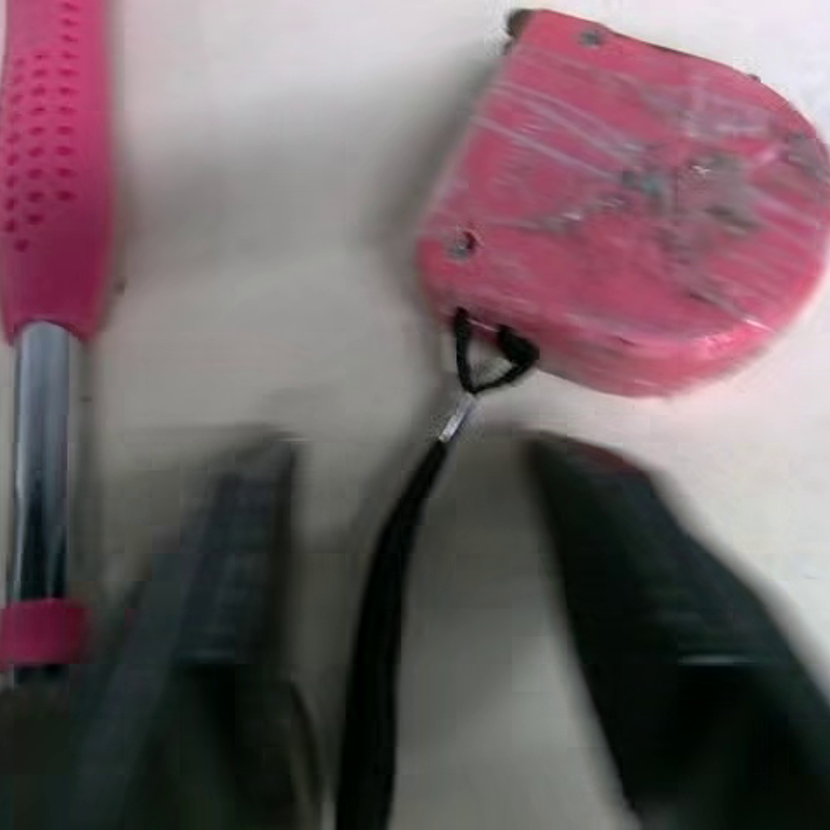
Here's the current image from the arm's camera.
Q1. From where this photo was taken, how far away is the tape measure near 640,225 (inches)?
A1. 3.9 in

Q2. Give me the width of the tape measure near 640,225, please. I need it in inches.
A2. 2.2 in

